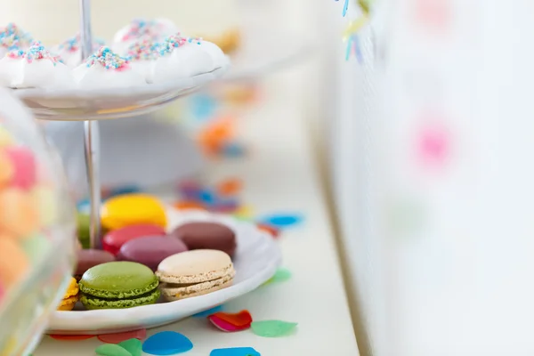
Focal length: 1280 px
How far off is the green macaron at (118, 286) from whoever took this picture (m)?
The depth is 0.748 meters.
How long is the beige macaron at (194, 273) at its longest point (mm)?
I'd say 45 millimeters.
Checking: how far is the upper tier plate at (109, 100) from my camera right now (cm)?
Depth: 72.4 centimeters.
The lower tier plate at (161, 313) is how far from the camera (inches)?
About 29.1 inches.
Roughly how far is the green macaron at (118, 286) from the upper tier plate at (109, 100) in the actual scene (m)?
About 0.110 meters.
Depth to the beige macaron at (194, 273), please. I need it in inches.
30.3 inches, roughly.
